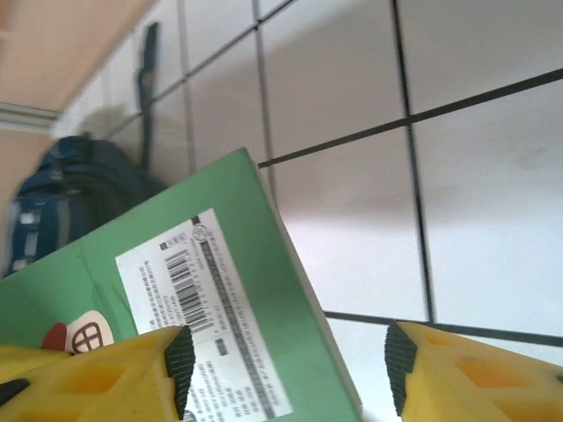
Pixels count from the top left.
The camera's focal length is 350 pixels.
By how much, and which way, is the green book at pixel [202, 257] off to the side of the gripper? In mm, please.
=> left 26 millimeters
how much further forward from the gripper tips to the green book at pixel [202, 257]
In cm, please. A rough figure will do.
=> 2 centimeters
